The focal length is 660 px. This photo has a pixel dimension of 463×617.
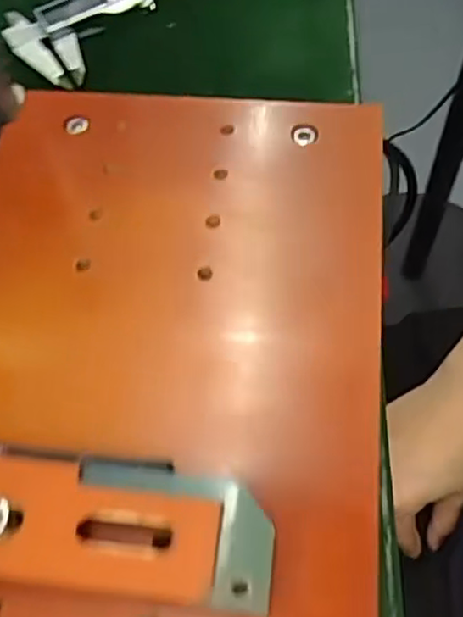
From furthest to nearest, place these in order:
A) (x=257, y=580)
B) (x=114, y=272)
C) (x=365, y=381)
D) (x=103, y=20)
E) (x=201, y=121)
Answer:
(x=103, y=20) → (x=201, y=121) → (x=114, y=272) → (x=365, y=381) → (x=257, y=580)

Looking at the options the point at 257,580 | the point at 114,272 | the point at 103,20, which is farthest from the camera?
the point at 103,20

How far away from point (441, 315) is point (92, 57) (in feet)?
1.061

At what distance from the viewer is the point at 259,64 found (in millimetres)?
421

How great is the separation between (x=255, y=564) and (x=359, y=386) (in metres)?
0.058

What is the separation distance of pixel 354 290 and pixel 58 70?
28.2 centimetres

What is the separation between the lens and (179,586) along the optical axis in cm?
16.2

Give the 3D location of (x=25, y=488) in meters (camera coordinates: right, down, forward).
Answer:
(-0.052, 0.045, 0.173)

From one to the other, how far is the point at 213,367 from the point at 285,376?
2.1 centimetres

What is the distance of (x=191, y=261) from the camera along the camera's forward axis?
0.701ft

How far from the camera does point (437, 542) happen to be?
0.447 meters

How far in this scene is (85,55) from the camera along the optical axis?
41.5cm

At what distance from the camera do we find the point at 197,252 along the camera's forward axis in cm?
21.5

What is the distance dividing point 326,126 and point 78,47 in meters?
0.241

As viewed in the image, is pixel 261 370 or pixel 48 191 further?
pixel 48 191

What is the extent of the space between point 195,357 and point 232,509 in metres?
0.048

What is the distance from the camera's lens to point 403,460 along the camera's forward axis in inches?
15.87

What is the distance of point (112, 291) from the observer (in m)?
0.212

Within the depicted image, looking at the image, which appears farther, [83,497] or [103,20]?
[103,20]

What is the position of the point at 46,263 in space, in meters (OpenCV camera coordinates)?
(-0.060, -0.015, 0.217)

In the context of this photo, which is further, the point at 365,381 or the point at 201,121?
the point at 201,121

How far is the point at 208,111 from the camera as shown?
0.239 metres

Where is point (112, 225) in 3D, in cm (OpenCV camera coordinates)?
(-4.0, -2.8, 22.2)
